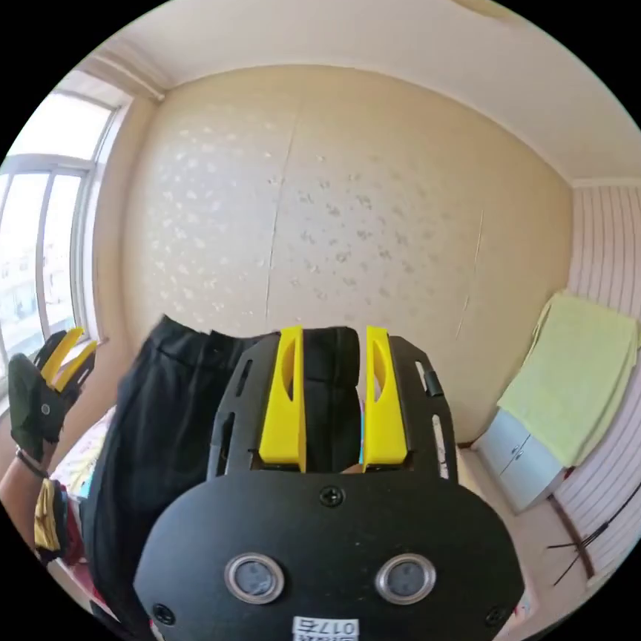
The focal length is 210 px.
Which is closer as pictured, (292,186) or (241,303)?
(292,186)

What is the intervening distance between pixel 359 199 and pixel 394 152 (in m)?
0.403

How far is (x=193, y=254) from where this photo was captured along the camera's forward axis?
134.2 cm

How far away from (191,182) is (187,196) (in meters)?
0.104

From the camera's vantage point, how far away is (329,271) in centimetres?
134.7

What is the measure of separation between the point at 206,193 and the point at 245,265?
62.4 centimetres

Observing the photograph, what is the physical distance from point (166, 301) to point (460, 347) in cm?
243.6

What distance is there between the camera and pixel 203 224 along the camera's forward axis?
1277 mm

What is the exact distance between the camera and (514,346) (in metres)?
1.409

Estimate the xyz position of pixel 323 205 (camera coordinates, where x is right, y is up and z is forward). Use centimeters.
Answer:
(1.0, 73.0, 121.0)

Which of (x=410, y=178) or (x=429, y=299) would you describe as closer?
(x=410, y=178)

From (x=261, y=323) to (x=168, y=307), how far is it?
0.846 metres

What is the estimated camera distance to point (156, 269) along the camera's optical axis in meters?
1.369

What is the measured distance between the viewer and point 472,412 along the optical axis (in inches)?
64.66

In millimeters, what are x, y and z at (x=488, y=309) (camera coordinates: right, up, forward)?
(1332, 108, 1324)

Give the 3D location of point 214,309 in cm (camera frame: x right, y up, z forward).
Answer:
(-80.2, 9.5, 146.7)

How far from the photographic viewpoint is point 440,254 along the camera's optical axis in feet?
4.061

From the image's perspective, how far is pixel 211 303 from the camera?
4.774 feet

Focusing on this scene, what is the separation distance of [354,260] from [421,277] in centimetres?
47.6

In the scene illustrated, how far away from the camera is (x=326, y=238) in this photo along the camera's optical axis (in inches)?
50.45
